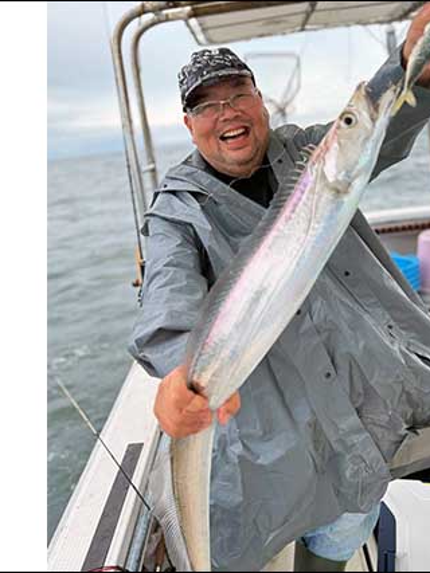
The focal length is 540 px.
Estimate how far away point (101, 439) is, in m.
0.898
